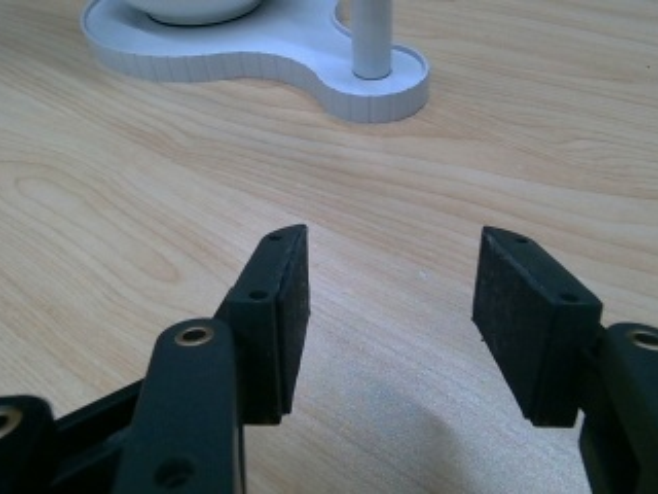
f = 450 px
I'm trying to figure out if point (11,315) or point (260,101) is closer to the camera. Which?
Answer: point (11,315)
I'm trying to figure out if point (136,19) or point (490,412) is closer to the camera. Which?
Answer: point (490,412)
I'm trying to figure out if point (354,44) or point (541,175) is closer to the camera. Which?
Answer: point (541,175)
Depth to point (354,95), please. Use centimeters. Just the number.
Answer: 21.2
